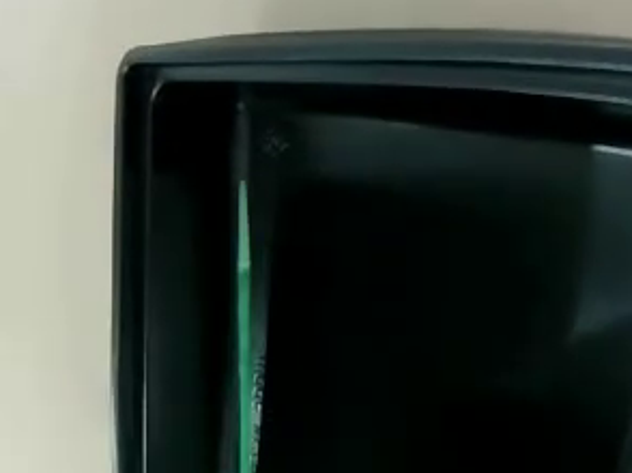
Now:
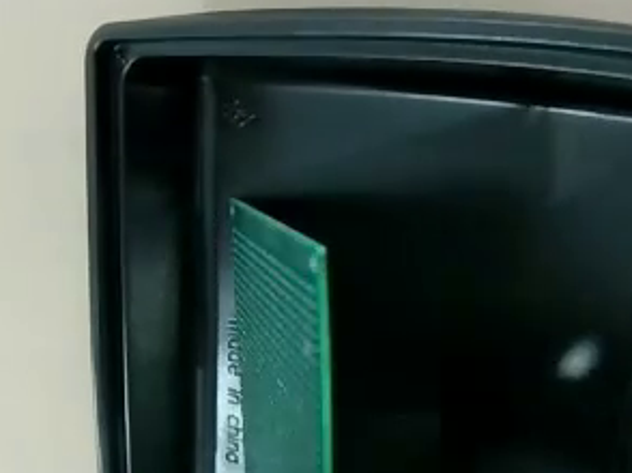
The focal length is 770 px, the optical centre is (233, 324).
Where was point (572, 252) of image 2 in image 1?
[587, 305]
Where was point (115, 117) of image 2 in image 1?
[148, 139]
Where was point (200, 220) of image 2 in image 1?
[239, 249]
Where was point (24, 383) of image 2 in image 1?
[93, 398]
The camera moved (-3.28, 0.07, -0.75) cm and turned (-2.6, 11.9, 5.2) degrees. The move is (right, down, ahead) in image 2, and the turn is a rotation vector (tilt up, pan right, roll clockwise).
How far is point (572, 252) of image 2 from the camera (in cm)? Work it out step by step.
Match in image 1: (587, 305)
Lens distortion: too large to triangulate
Depth ≈ 14.0 cm
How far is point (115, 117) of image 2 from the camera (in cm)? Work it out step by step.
Match in image 1: (148, 139)
Lens distortion: too large to triangulate
Depth ≈ 17.7 cm
